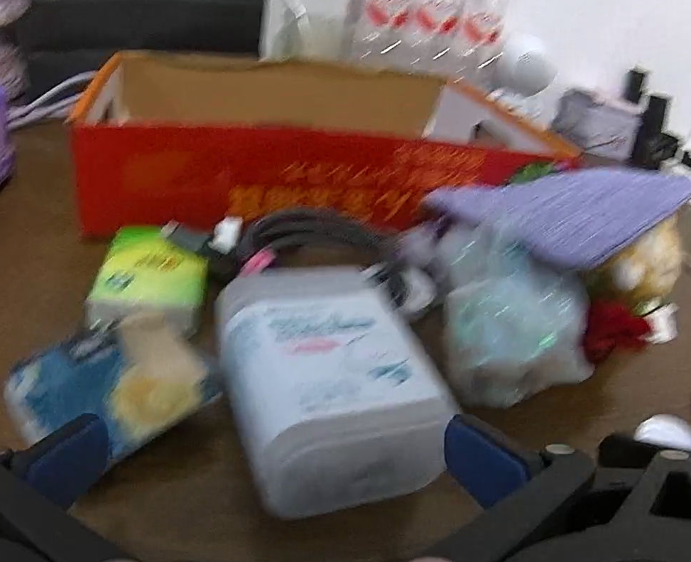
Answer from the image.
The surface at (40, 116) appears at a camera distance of 439 mm.
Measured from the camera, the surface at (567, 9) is 640 mm away.
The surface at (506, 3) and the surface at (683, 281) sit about 450 mm from each other.
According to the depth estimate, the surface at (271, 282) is 198 mm from the camera.
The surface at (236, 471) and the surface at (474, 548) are 124 mm apart.
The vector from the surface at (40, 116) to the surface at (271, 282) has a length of 395 mm.
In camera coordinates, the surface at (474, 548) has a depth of 66 mm.
